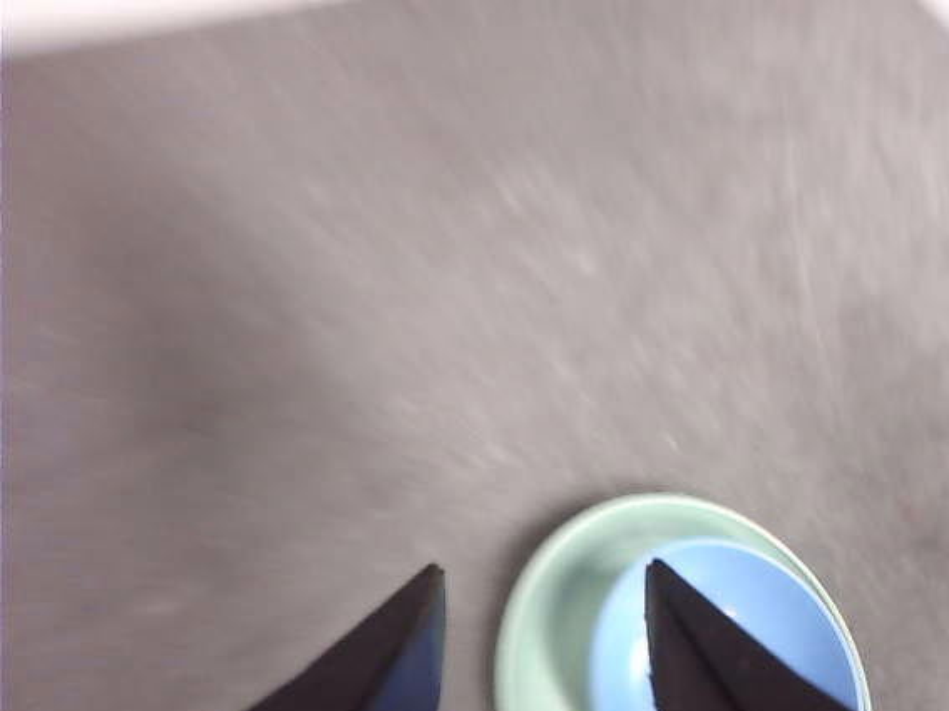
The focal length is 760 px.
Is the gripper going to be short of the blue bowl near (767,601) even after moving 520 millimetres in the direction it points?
no
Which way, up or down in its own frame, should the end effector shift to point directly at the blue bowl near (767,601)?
down
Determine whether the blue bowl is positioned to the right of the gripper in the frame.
yes
